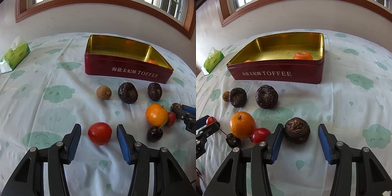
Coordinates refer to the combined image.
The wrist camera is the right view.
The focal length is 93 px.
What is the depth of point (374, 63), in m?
0.212
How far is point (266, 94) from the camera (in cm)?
13.6
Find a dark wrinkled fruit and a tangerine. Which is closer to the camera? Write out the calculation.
Dark wrinkled fruit: pixel (297, 130), depth: about 10.8 cm
Tangerine: pixel (303, 56), depth: about 17.2 cm
Comparison: 10.8 < 17.2
Closer: dark wrinkled fruit
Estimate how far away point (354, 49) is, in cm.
25.5
